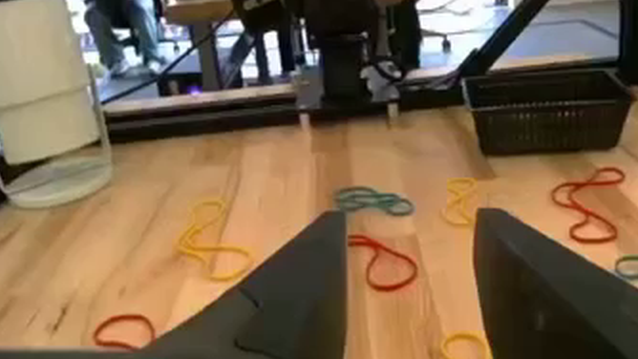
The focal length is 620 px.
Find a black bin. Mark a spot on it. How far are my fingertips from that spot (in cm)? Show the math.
Where the fingertips would meet: pixel (416, 238), depth ≈ 11.0 cm
Black bin: pixel (549, 111), depth ≈ 58.5 cm
Ahead = object depth - fingertip depth = 58.5 - 11.0 = 47.5 cm
Right of the fingertips ≈ 16.9 cm
Down from the fingertips ≈ -3.7 cm
Straight-line distance = √(ahead² + right² + down²) = √(47.5² + 16.9² + (-3.7)²) = 50.6 cm
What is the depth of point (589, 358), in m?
0.066
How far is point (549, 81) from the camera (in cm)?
68.9
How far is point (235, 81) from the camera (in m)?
2.480
